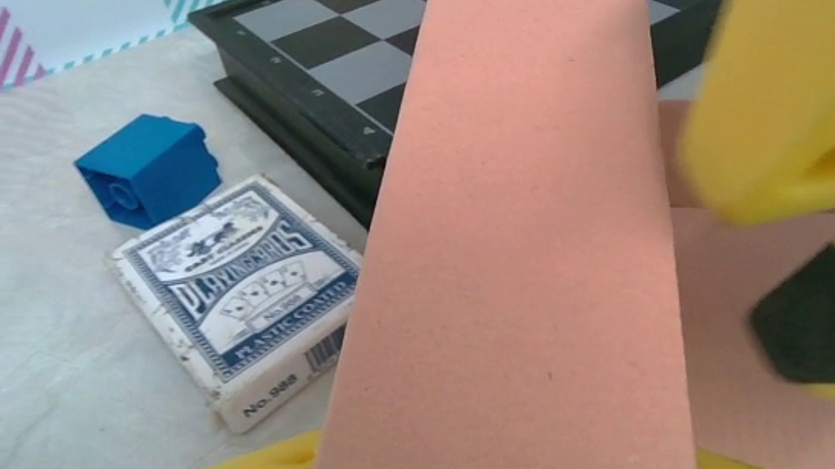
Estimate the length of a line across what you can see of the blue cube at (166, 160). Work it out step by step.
Actual span ≈ 5.2 cm
Edges: (100, 203), (204, 137)
Apparent span = √((204 - 100)² + (203 - 137)²) = 123 px
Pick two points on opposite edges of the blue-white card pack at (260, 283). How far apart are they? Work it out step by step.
Actual span ≈ 6.3 cm
Edges: (172, 347), (330, 233)
Apparent span = √((330 - 172)² + (347 - 233)²) = 195 px
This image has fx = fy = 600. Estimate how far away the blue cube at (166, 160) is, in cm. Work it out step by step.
Depth = focal length × actual span / apparent span = 600 × 5.2 / 123 = 25.4 cm
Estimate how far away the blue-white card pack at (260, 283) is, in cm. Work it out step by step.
Depth = focal length × actual span / apparent span = 600 × 6.3 / 195 = 19.4 cm
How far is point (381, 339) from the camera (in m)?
0.067
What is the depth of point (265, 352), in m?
0.182
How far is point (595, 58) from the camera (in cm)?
9.2
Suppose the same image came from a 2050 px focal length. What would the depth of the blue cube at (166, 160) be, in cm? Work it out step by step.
Depth = focal length × actual span / apparent span = 2050 × 5.2 / 123 = 86.7 cm
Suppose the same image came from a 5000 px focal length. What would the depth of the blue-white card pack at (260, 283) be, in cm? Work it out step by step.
Depth = focal length × actual span / apparent span = 5000 × 6.3 / 195 = 161.5 cm
